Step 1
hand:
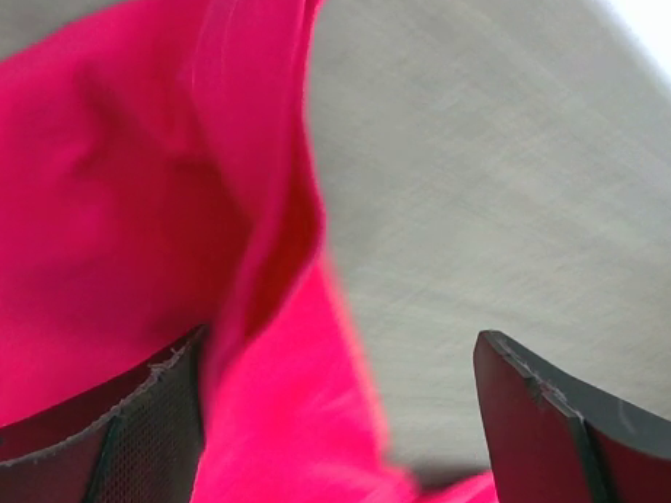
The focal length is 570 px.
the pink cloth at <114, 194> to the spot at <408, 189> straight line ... 99 mm
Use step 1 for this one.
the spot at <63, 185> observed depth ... 140 mm
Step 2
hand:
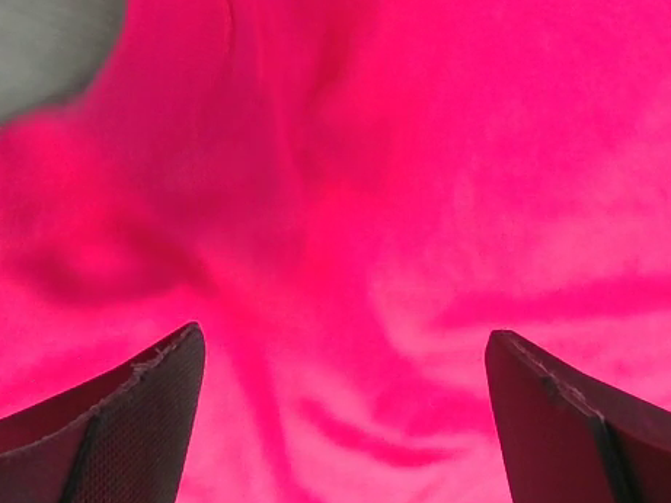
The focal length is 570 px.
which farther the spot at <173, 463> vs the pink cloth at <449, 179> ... the pink cloth at <449, 179>
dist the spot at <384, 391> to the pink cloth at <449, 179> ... 91 mm
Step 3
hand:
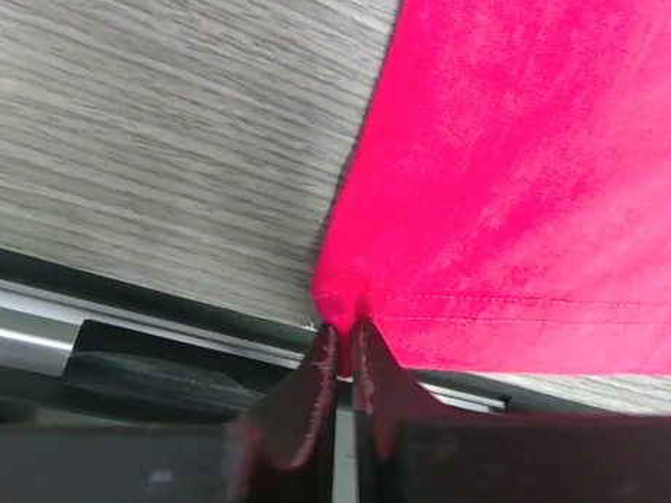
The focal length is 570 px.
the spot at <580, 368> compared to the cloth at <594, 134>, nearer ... the cloth at <594, 134>
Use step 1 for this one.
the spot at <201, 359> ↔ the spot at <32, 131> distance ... 64 mm
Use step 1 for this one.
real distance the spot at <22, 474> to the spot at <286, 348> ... 126 mm
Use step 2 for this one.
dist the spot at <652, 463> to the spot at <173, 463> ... 94 mm
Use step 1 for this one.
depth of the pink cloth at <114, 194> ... 148 mm
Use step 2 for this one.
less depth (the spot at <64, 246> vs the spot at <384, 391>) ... the spot at <64, 246>
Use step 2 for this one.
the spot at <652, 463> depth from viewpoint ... 67 mm
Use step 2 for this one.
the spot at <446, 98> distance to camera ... 165 mm
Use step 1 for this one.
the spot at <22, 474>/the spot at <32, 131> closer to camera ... the spot at <22, 474>
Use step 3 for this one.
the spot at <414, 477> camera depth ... 36 mm
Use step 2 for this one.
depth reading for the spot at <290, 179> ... 162 mm
